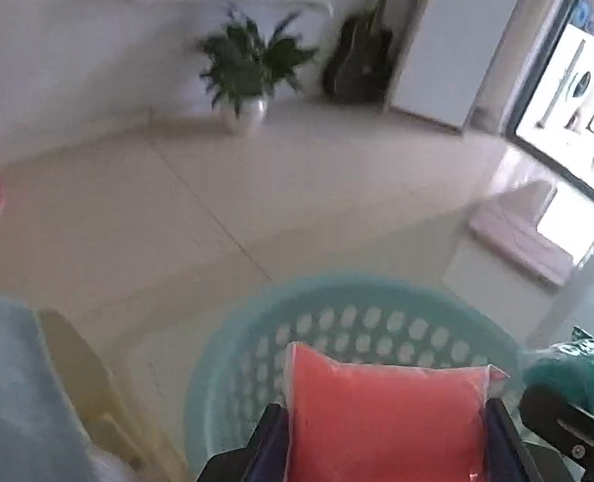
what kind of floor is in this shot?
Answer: Light-coloured, shiny tile floor
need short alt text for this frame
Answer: Gripper holding a red packet over a basket
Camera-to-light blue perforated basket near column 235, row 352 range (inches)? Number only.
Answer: 10.2
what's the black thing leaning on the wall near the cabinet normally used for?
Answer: Playing music
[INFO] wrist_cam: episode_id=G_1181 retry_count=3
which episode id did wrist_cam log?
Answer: The logged episode id is G_1181.
